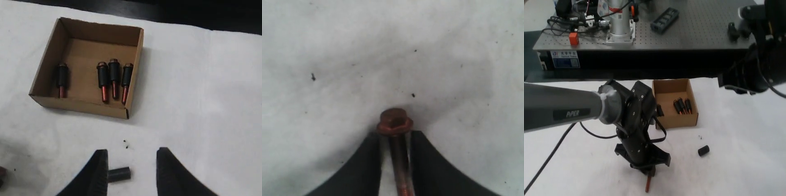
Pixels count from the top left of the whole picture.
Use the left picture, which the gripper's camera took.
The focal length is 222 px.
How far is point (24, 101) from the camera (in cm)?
37.4
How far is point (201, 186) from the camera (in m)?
0.08
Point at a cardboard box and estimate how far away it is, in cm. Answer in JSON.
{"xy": [82, 104], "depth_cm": 32.2}
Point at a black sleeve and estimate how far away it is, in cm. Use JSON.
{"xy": [119, 174], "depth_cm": 31.4}
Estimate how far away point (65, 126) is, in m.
0.36
